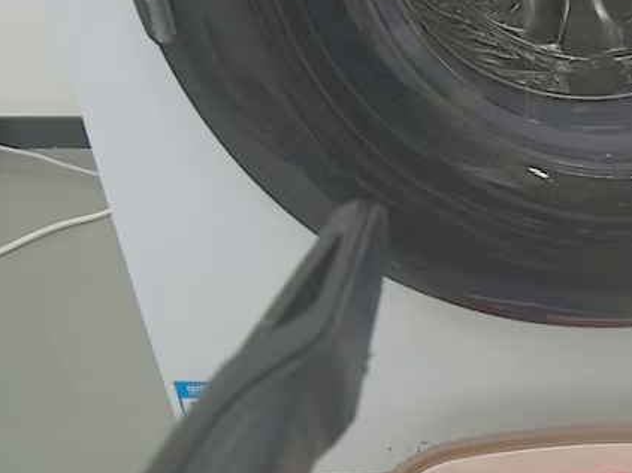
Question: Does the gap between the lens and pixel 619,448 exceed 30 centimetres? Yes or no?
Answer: yes

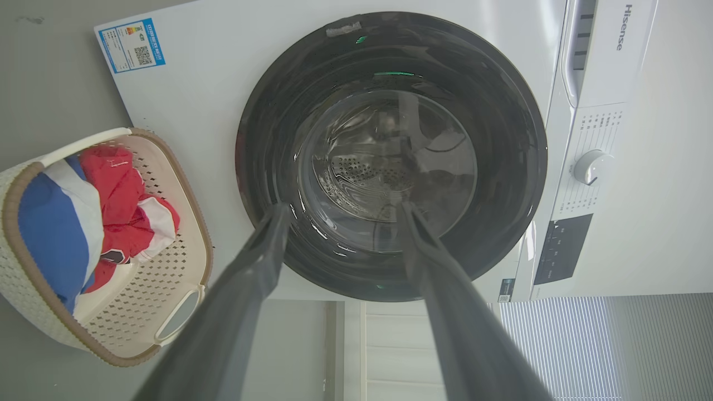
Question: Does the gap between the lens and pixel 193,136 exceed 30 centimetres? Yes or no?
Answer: yes

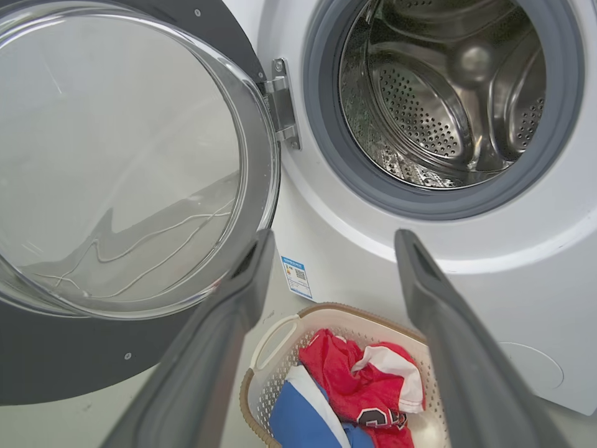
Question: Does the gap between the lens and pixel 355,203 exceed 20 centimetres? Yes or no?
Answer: yes

